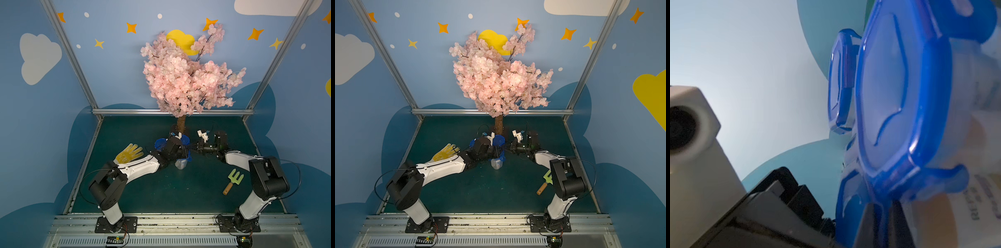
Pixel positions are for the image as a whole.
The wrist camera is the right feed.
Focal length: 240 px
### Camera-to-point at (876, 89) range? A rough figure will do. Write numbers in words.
ten centimetres

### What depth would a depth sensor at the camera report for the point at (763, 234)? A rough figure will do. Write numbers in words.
twelve centimetres

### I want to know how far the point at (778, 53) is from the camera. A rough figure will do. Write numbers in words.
seventy-two centimetres

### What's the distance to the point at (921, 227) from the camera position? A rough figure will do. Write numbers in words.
ten centimetres

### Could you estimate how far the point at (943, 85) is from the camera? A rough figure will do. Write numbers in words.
seven centimetres

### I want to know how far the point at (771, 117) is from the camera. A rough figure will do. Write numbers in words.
seventy-eight centimetres

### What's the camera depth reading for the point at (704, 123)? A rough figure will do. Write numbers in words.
thirteen centimetres

